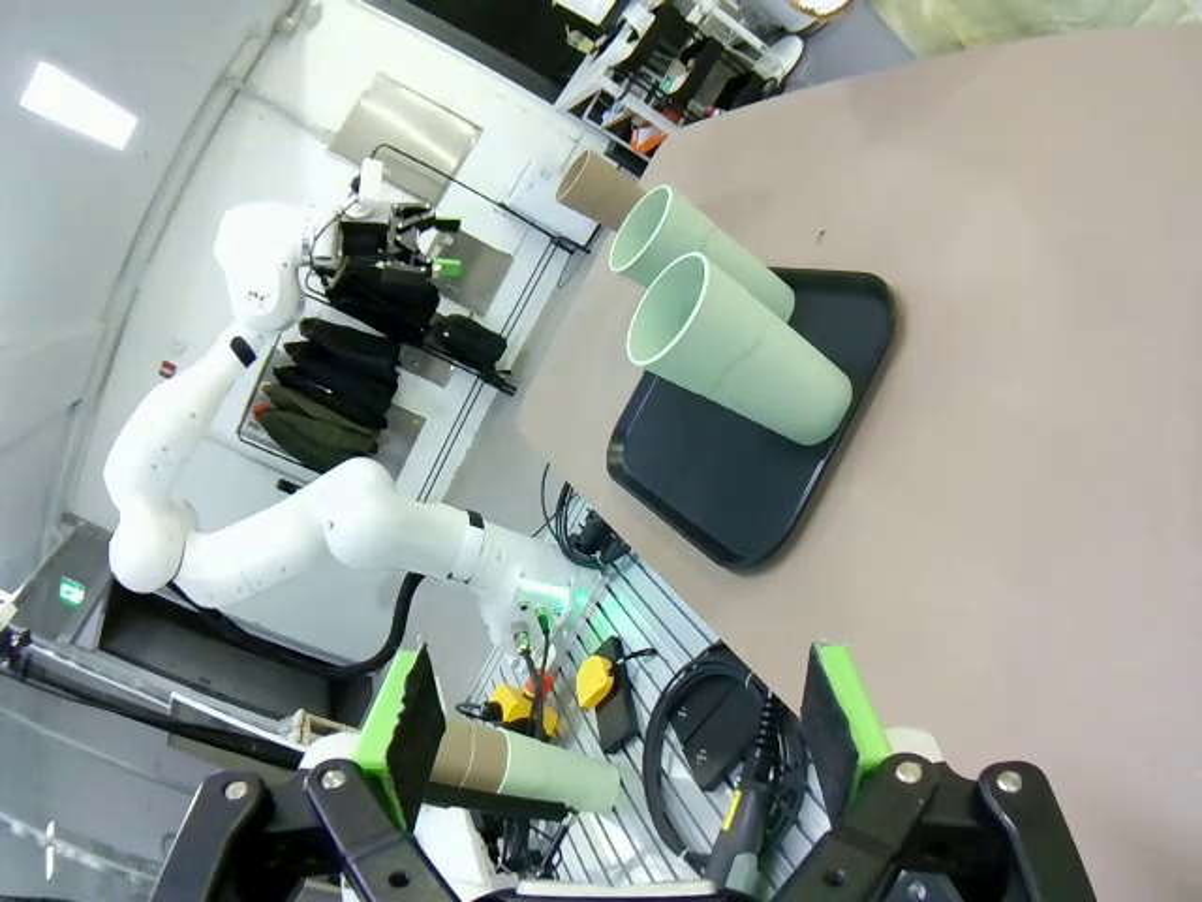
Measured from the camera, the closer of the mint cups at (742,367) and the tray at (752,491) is the mint cups.
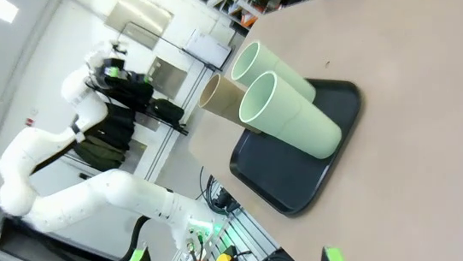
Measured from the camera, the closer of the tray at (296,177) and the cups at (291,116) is the cups.
